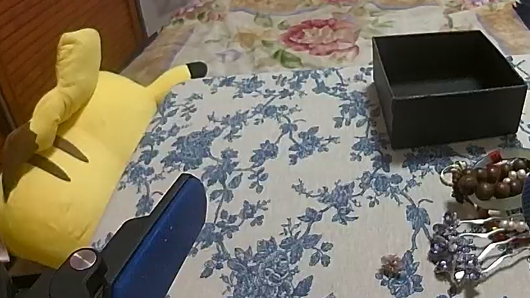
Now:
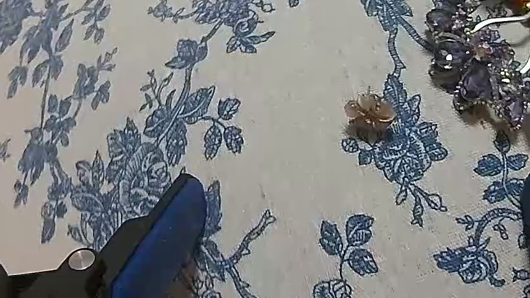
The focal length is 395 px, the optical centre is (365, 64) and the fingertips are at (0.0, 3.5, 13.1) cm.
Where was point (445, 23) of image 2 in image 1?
[441, 231]
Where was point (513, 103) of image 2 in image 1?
[459, 274]
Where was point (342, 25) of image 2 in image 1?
[392, 222]
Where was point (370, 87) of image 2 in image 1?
[396, 253]
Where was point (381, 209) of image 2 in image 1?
out of view
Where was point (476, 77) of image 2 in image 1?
[447, 259]
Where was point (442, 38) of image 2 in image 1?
[437, 238]
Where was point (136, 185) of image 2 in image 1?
[269, 267]
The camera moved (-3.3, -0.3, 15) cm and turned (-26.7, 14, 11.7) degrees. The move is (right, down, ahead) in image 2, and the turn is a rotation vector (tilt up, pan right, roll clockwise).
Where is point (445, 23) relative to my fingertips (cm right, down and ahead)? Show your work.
Match in image 1: (441, 231)
Lens distortion: too large to triangulate
Depth by eye ≈ 13.9 cm
Right of the camera = (x - centre x) × depth / focal length = (445 - 365) × 13.9 / 395 = 2.8 cm
Down from the camera = (y - centre y) × depth / focal length = (23 - 64) × 13.9 / 395 = -1.4 cm
Offset = (right, down, depth) - fingertips = (2.8, -1.4, 13.9) - (0.0, 3.5, 13.1) = (2.8, -4.9, 0.8) cm
Between the fingers? no
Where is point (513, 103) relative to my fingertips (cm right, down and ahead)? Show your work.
Match in image 1: (459, 274)
Lens distortion: too large to triangulate
Depth by eye ≈ 12.0 cm
Right of the camera ≈ 4.7 cm
Down from the camera ≈ 1.3 cm
Offset = (right, down, depth) - fingertips = (4.7, 1.3, 12.0) - (0.0, 3.5, 13.1) = (4.7, -2.2, -1.1) cm
Between the fingers? no
